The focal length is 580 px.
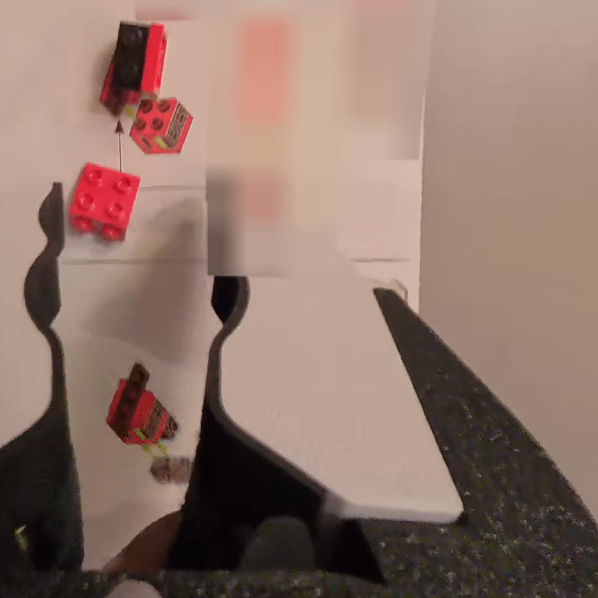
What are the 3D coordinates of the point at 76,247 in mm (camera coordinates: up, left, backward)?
(15, 62, -151)

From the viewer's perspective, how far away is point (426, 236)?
16.7 cm

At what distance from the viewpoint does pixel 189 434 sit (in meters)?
0.170

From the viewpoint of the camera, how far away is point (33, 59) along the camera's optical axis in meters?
0.137

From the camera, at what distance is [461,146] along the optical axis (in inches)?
6.42

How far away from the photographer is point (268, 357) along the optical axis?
0.085 meters

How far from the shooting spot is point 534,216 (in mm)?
171

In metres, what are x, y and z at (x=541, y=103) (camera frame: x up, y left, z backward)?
(0.052, -0.059, -0.164)

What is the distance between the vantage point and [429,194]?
6.49 inches

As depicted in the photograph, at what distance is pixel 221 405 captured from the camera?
77 mm

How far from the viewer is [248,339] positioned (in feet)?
0.285

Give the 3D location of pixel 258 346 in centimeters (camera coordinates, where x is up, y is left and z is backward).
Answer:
(-0.6, 0.7, -8.6)
